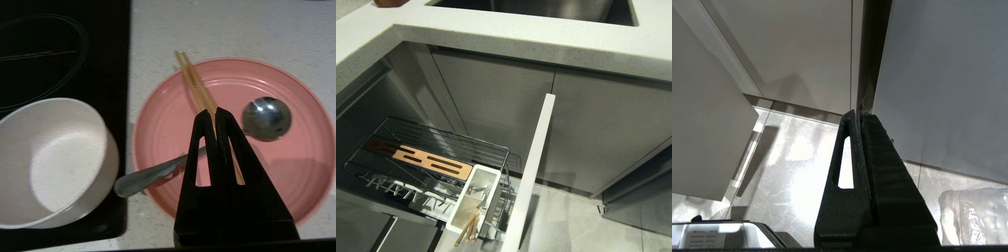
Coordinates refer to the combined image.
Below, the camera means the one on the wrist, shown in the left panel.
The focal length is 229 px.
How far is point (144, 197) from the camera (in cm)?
22.6
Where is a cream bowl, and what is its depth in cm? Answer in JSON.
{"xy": [44, 158], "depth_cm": 24.5}
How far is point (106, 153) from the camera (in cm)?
20.0
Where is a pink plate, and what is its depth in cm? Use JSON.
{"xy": [289, 175], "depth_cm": 21.9}
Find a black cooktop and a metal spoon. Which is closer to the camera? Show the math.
Black cooktop: at (44, 53), depth ≈ 34.1 cm
Metal spoon: at (266, 118), depth ≈ 24.3 cm
Compare the depths: 24.3 < 34.1
Closer: metal spoon
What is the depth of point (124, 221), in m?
0.215
